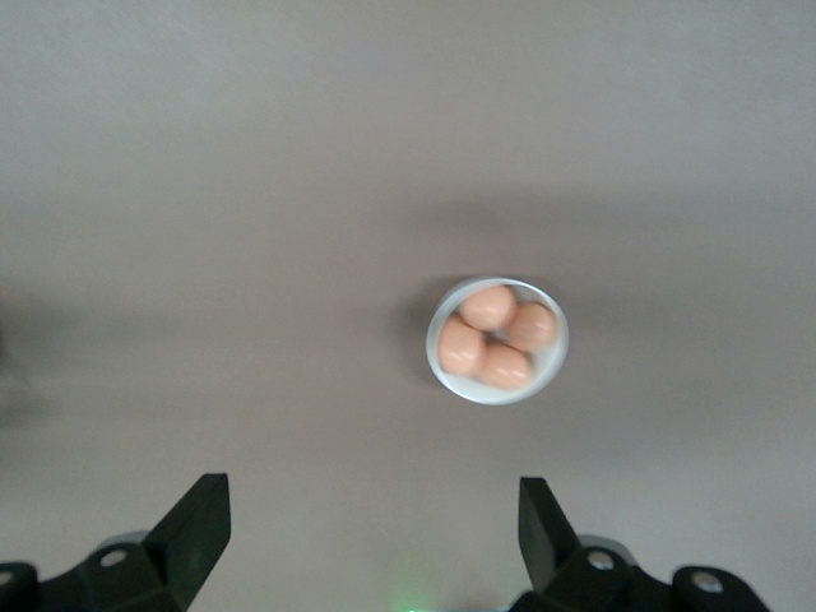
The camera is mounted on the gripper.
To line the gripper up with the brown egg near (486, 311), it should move eight centimetres to the right and three centimetres up.
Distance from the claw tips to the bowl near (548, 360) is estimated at thirty-two centimetres.
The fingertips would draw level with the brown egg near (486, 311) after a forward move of twenty-six centimetres.
